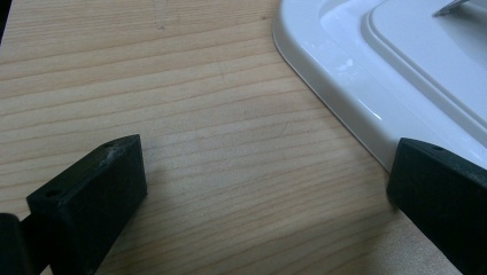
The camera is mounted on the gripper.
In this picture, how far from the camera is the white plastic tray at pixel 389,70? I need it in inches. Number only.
4.5

